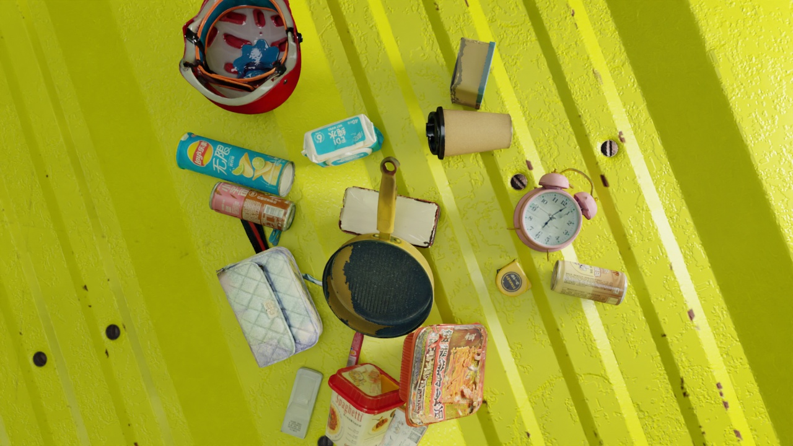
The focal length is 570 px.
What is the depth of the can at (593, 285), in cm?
97.6
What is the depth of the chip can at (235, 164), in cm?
105.1
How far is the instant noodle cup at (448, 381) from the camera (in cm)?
97.0
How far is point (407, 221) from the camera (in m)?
0.959
